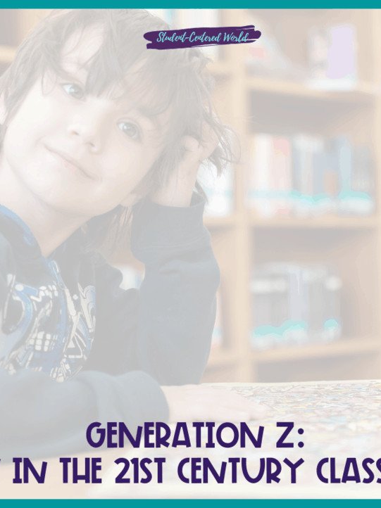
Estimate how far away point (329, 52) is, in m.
4.421
